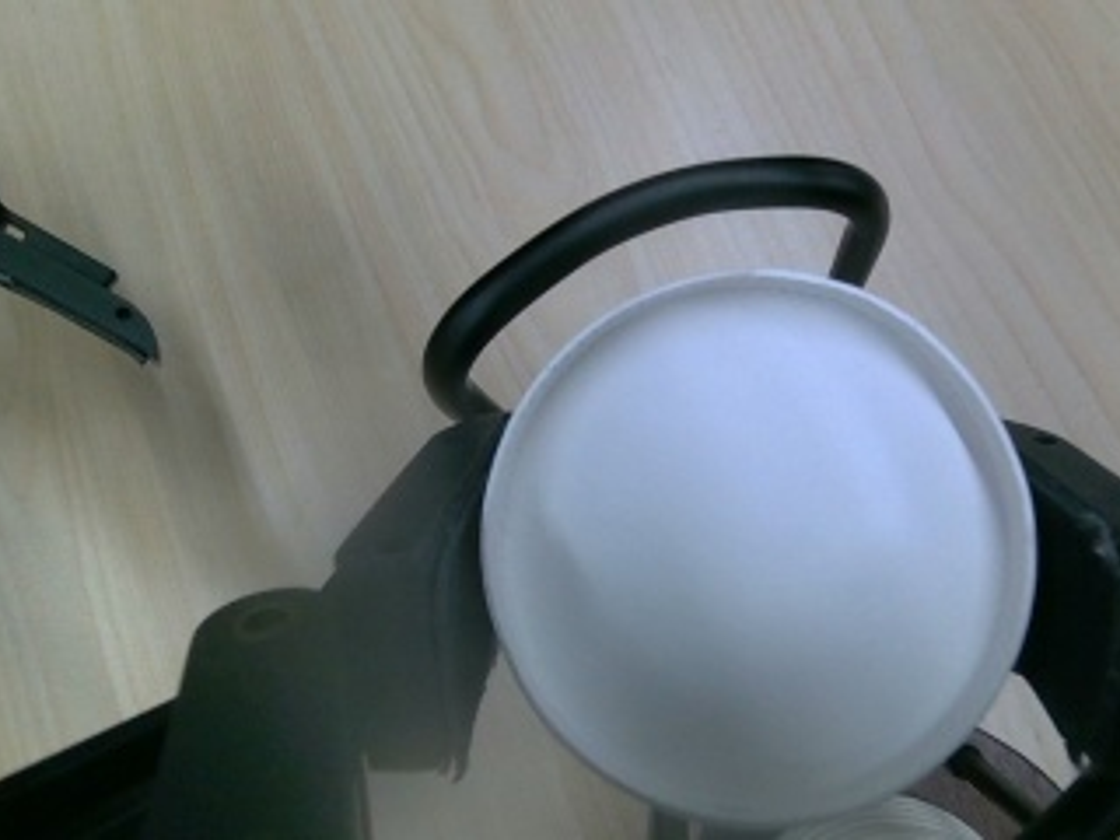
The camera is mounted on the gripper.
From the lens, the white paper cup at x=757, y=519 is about 0.072 m away.
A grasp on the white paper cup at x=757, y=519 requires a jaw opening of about 0.052 m.
